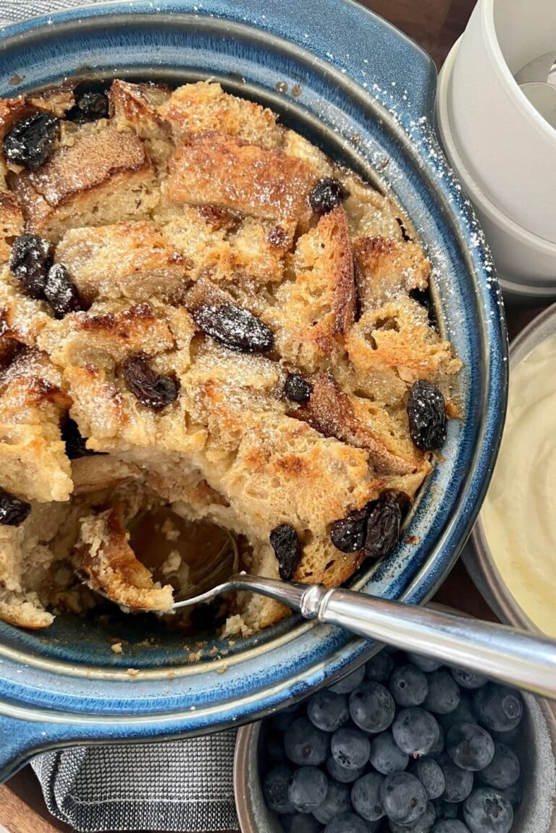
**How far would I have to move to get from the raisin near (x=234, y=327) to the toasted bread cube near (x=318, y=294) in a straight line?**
About 1.1 inches

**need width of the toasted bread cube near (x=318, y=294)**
About 0.9 inches

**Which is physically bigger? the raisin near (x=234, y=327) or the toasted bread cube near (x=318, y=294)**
The toasted bread cube

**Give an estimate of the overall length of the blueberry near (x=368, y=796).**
About 0.6 inches

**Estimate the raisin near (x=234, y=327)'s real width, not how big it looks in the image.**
About 0.5 inches

